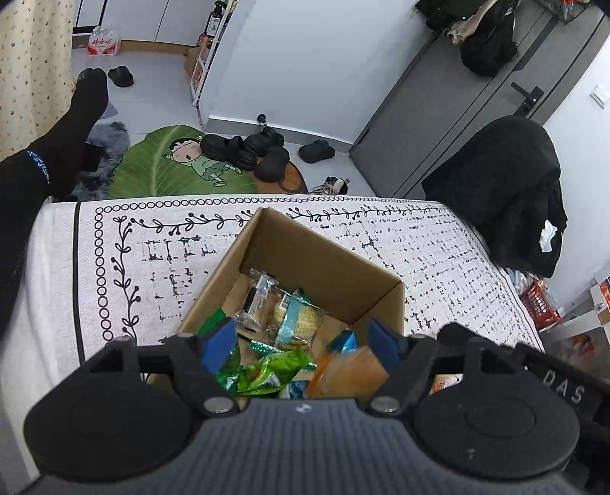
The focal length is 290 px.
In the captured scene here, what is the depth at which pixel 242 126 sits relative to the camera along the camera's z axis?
124.6cm

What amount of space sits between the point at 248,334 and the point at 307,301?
76 millimetres

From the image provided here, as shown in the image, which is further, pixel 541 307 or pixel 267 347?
pixel 541 307

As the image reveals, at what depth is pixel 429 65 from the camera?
1.14 m

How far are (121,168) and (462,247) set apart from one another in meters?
1.09

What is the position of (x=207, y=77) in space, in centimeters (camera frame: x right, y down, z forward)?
(-46.4, -87.5, 114.5)

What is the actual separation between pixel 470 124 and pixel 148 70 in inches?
74.48

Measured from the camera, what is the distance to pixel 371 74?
1.24 metres

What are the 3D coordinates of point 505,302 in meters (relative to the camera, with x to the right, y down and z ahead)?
(0.475, 0.113, 0.532)

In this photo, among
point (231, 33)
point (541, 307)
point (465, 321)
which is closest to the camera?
point (465, 321)

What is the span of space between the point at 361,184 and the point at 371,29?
2.822ft

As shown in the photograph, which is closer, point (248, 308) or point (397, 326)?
point (397, 326)

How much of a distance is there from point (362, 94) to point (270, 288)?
1.45 meters

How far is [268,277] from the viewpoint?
288mm

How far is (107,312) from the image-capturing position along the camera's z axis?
8.26 inches

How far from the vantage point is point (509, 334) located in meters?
0.47

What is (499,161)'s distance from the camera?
0.56 meters

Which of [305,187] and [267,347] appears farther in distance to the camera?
[305,187]

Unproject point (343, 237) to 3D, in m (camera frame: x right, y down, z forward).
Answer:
(0.062, -0.026, 0.420)

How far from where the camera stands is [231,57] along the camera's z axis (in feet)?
3.11

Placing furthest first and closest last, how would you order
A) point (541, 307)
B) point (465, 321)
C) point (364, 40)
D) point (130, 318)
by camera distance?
point (364, 40)
point (541, 307)
point (465, 321)
point (130, 318)

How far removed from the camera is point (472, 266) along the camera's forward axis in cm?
54.4

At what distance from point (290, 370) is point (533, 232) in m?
0.77
